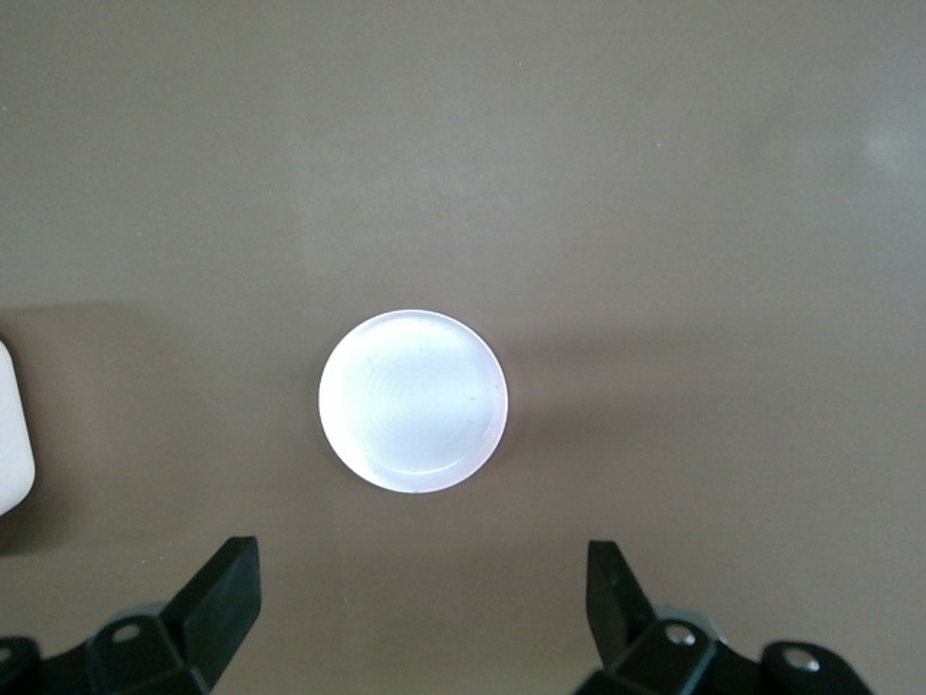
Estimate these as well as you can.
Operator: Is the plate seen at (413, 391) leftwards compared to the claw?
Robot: Yes.
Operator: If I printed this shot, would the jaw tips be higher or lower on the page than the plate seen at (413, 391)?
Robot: Lower.
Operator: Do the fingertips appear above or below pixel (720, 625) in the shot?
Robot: Above.
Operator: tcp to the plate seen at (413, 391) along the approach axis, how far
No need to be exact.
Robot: 40 centimeters.
